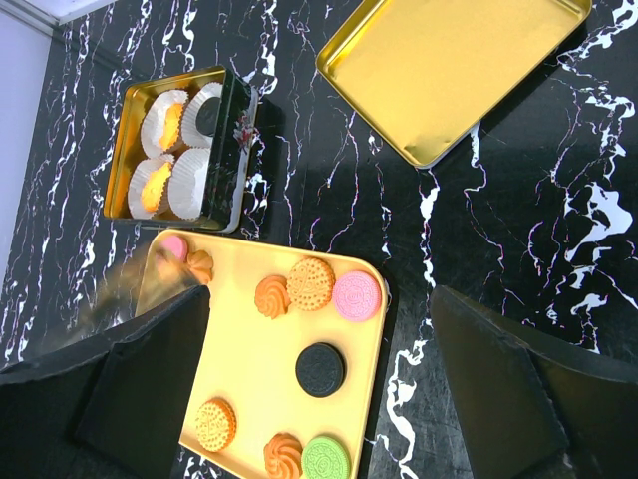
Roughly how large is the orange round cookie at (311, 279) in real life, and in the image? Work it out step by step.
Physical size ≈ 4.8 cm
Edges: (311, 257), (311, 310)
Size in pixels = 310 − 257 = 53 px
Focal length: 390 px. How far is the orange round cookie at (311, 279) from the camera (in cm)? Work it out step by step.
Distance = focal length × physical size ÷ size in pixels = 390 × 4.8 ÷ 53 = 35.3 cm
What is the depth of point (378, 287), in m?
0.33
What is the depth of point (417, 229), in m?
0.33
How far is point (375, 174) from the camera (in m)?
0.36
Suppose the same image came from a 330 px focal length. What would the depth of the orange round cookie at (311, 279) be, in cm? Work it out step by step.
Distance = focal length × physical size ÷ size in pixels = 330 × 4.8 ÷ 53 = 29.9 cm
